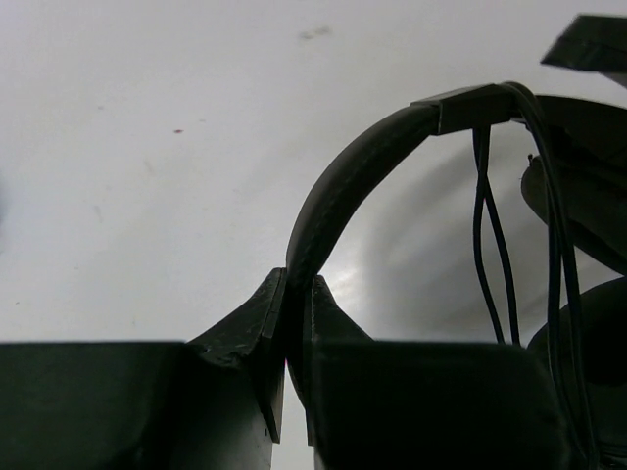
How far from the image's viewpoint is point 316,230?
0.122 metres

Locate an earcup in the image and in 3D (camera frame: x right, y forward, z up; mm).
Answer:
(593,338), at (125, 170, -45)

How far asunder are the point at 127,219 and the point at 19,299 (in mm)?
139

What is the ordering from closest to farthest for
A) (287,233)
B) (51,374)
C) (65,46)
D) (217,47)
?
1. (51,374)
2. (287,233)
3. (217,47)
4. (65,46)

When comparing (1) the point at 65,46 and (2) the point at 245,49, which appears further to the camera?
(1) the point at 65,46

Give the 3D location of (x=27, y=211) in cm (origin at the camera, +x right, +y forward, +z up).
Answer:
(-27.0, 36.0, 2.6)

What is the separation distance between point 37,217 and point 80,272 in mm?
73

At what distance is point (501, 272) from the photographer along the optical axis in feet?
0.840

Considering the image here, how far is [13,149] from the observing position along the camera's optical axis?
0.368 meters

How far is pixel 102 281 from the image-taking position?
33.5 centimetres

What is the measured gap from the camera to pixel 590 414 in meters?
0.154

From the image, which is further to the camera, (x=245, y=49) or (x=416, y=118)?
(x=245, y=49)

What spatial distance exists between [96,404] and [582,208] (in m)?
0.158

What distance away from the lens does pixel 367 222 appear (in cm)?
28.0

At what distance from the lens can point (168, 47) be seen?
0.331m

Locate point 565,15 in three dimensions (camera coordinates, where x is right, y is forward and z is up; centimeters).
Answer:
(16.8, 25.4, 14.9)

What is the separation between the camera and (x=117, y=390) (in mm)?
31

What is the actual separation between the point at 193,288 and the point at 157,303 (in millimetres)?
36
